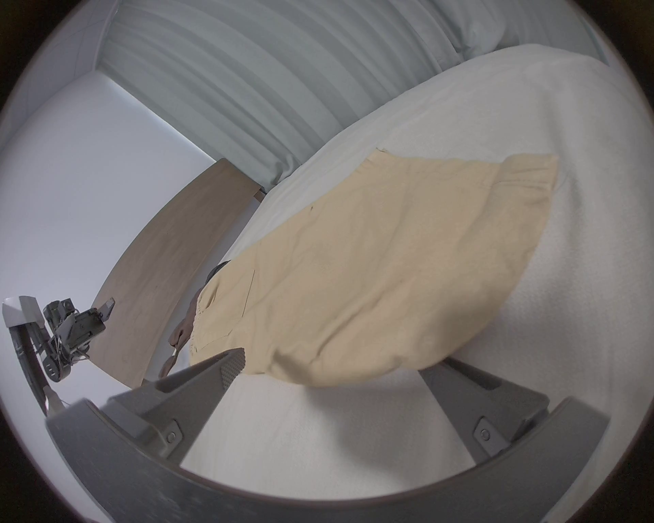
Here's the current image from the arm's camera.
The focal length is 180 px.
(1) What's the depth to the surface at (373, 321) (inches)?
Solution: 3 in.
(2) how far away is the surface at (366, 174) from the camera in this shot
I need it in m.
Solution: 0.23 m.
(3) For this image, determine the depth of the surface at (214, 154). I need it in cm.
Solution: 104 cm.
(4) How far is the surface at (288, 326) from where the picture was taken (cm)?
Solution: 12 cm.
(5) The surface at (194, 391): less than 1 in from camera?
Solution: No.
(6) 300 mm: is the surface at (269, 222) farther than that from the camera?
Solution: Yes.
